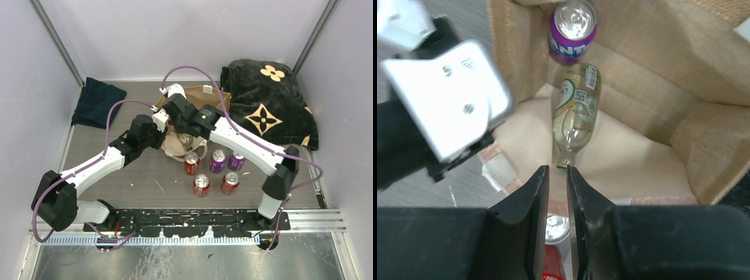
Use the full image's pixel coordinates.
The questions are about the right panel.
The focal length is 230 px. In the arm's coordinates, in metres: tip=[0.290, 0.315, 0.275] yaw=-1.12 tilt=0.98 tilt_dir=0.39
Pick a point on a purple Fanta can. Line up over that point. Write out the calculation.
Purple Fanta can: at (573, 29)
Spot straight below the gripper: (547, 167)
Error right in the picture ≈ 0.030 m
Error up in the picture ≈ 0.177 m
Picture right, in the arm's axes = (cos(yaw), sin(yaw)) = (cos(-1.12), sin(-1.12)) = (0.436, -0.900)
Picture up, in the arm's axes = (-sin(yaw), cos(yaw)) = (0.900, 0.436)
Move = error right × picture right + error up × picture up = 0.030 × (0.436, -0.900) + 0.177 × (0.900, 0.436) = (0.172, 0.050) m
Target = tip + move = (0.290, 0.315) + (0.172, 0.050) = (0.462, 0.365) m
Distance to move = √(0.172² + 0.050²) = 0.179 m
Lined up to begin with (within 0.02 m)? 0.179 ≥ 0.02, so no
